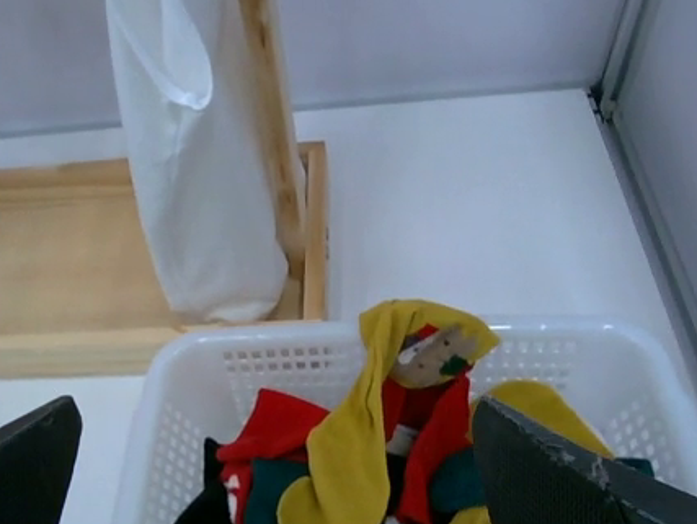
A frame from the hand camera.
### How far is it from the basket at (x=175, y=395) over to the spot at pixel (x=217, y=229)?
0.122 m

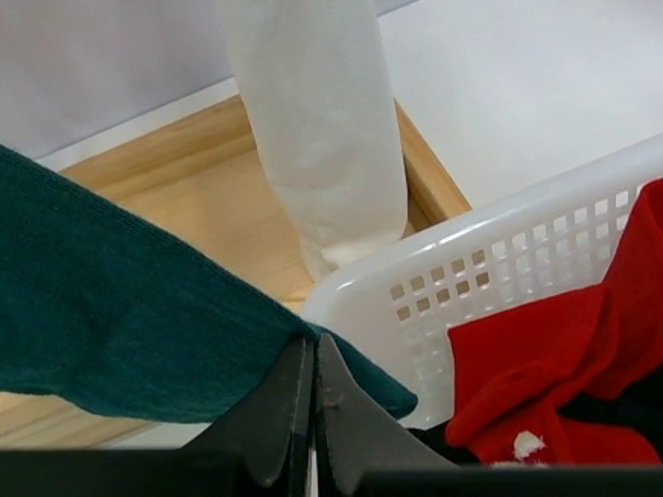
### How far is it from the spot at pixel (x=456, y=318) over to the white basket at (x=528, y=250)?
0.048 m

